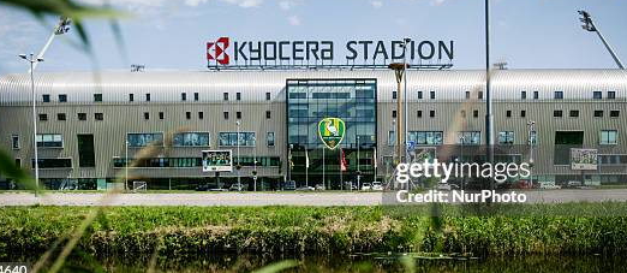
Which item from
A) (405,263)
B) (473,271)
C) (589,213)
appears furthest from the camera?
(589,213)

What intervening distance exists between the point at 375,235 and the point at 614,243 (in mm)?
6389

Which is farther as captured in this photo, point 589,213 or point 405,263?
point 589,213

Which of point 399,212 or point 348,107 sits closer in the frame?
point 399,212

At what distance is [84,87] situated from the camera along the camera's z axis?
248 feet

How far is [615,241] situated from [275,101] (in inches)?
2235

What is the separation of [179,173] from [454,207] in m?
55.8

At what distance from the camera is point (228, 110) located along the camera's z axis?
74.7m

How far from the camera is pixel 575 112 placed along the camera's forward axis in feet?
242

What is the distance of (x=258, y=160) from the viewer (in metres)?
74.7

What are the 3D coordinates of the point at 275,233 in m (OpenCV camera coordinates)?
(-1.05, 2.70, 20.43)

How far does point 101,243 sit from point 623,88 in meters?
66.3

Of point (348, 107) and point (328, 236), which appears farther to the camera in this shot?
point (348, 107)

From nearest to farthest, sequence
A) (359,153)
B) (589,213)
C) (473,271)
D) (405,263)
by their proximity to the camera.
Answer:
(405,263)
(473,271)
(589,213)
(359,153)

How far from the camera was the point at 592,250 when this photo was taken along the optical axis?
65.1 ft

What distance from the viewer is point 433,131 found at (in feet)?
243

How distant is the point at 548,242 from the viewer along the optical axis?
19688 millimetres

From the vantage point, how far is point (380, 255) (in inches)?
767

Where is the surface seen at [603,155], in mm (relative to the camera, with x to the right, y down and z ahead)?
(27967, 1852, 70812)

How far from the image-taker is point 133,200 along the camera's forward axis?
36.8 metres

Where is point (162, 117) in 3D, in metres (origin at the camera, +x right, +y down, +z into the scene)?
(-15.30, -1.95, 74.66)

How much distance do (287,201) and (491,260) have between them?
16669 mm

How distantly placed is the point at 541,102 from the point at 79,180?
1876 inches
